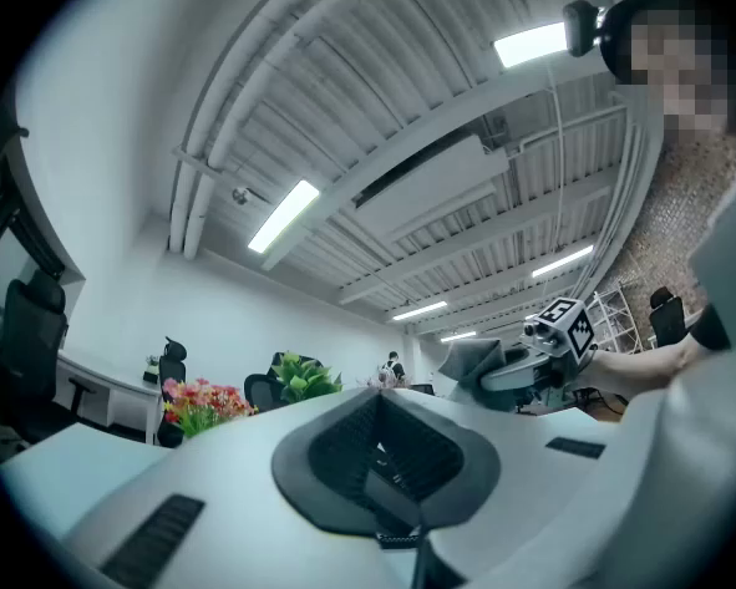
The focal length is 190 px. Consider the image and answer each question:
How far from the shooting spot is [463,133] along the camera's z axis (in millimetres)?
1455

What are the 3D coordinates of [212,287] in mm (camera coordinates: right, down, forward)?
(-2574, -121, 2634)

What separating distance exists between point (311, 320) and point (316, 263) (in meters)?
1.23

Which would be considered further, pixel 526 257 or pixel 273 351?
pixel 526 257

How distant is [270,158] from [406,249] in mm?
2683

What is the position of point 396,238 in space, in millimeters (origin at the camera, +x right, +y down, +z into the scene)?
(436, -865, 2796)

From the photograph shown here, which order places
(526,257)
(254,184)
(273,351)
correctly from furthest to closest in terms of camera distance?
(526,257) > (273,351) > (254,184)

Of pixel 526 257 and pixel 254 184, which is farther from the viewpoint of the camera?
pixel 526 257

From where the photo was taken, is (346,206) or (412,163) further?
(346,206)

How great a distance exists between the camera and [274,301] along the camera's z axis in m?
3.44

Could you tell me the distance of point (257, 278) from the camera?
10.754ft

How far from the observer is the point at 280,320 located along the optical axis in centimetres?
343.5

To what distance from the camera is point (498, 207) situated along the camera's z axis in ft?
8.30

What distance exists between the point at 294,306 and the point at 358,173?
282.0cm

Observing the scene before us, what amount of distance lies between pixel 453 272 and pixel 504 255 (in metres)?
1.25

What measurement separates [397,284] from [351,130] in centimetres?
345.6

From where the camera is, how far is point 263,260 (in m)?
3.40

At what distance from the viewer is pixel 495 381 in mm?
208

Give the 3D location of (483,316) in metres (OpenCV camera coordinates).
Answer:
(3.565, 0.700, 5.189)

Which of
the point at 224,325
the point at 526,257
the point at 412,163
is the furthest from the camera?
the point at 526,257

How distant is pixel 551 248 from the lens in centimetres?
331.0

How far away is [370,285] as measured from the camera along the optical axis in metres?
4.19

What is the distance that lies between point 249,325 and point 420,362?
4.77m
